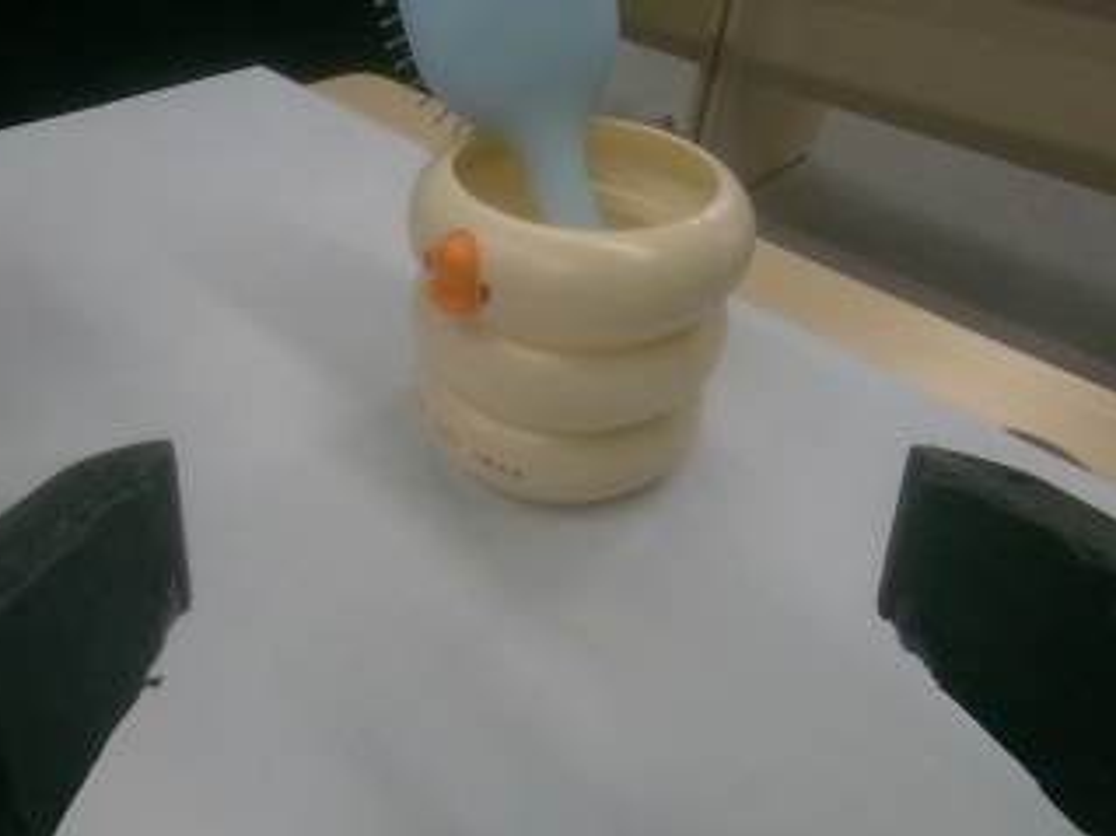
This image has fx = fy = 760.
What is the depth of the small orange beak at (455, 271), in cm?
19.7
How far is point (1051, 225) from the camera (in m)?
1.87
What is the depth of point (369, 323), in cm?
32.9
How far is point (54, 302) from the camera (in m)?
0.34
